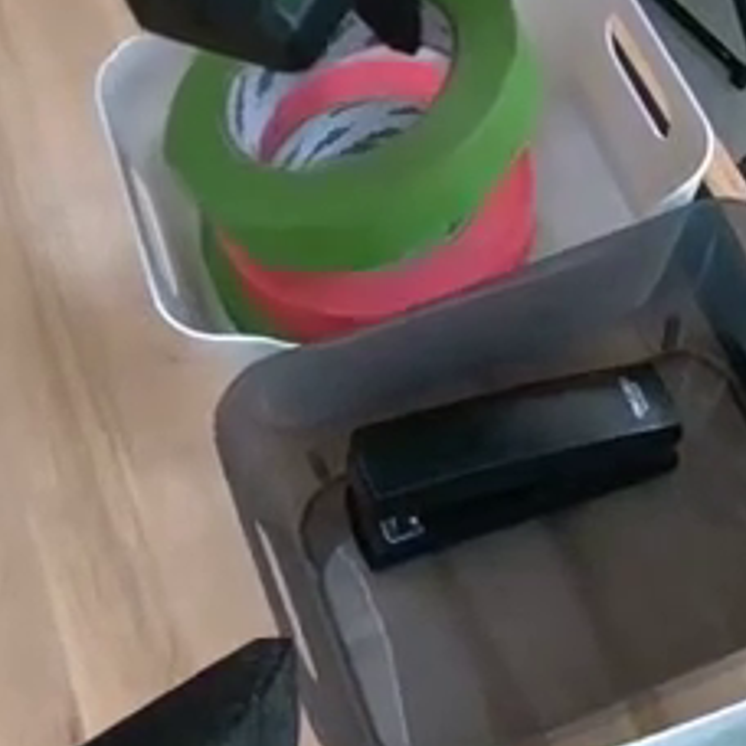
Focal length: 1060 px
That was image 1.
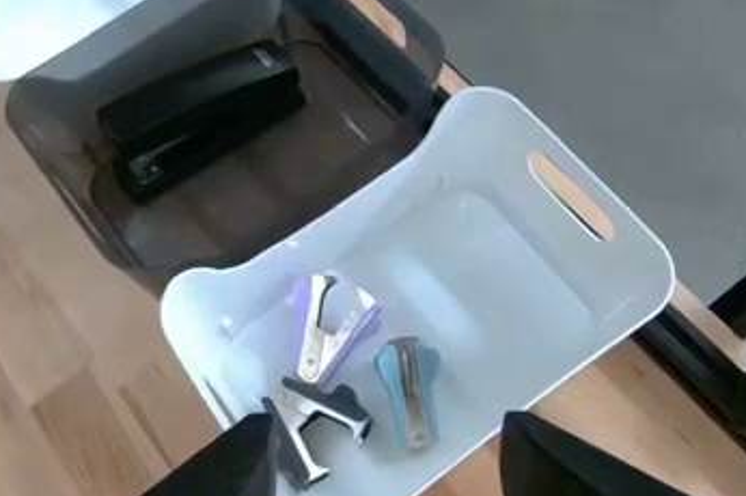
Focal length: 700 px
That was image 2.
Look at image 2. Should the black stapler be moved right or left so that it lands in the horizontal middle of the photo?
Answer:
Right.
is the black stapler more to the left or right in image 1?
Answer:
Right.
